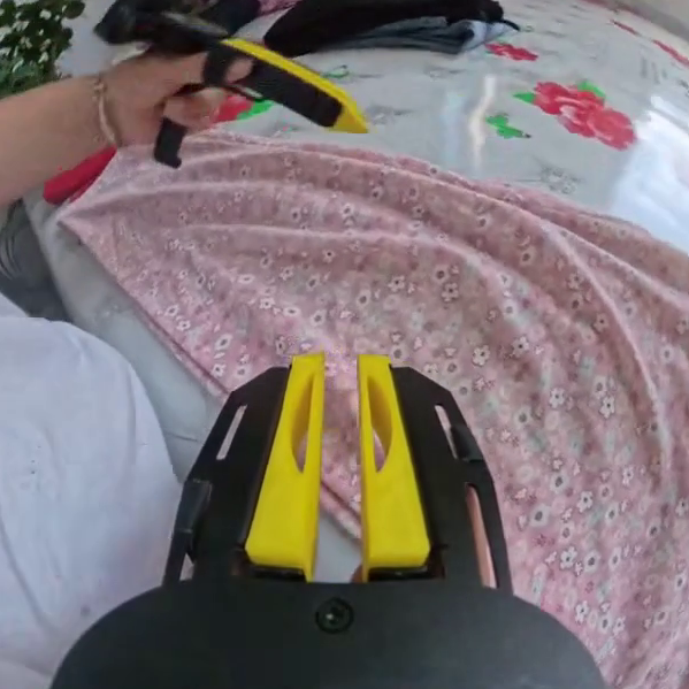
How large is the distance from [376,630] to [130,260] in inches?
15.39

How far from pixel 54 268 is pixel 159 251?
0.864 feet

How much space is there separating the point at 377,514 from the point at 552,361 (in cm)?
17.5

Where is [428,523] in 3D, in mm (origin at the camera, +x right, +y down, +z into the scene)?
(19, 38, 62)

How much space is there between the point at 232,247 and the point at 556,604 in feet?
1.184

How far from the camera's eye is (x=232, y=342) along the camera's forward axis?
23.2 cm

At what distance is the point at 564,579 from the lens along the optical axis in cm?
13.3

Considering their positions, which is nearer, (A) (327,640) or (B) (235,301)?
(A) (327,640)

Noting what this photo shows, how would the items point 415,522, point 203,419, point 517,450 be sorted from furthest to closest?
1. point 203,419
2. point 517,450
3. point 415,522

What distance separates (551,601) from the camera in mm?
129

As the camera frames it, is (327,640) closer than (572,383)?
Yes

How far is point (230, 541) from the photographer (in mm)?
56

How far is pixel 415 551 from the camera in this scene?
2.21 inches

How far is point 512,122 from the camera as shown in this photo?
0.945ft

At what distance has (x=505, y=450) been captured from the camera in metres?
0.174

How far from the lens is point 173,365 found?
0.784 feet

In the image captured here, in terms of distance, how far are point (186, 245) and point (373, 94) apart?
0.300 metres

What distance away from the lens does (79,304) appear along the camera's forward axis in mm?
312

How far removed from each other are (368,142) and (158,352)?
298 mm

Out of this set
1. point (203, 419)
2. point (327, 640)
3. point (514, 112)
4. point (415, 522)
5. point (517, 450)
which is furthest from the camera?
point (514, 112)

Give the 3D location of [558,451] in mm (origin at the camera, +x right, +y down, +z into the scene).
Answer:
(131, 62, 165)

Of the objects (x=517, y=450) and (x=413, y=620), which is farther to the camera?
(x=517, y=450)

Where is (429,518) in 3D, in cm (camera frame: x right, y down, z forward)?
(1.9, 3.8, 6.3)
